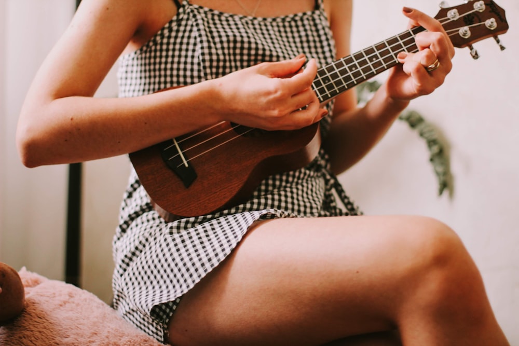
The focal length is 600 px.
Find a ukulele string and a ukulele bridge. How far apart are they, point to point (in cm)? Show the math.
Ukulele string: at (331, 82), depth ≈ 79.0 cm
Ukulele bridge: at (178, 162), depth ≈ 73.4 cm
Difference across the image ≈ 22.1 cm
Depth difference = 79.0 - 73.4 = 5.6 cm
Total distance = sqrt(difference across the image^2 + depth difference^2) = sqrt(22.1^2 + 5.6^2) = 22.8 cm
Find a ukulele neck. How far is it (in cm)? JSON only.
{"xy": [362, 65], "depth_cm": 79.6}
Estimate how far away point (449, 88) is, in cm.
108.8
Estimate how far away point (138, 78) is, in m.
0.80
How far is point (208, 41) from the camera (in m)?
0.78
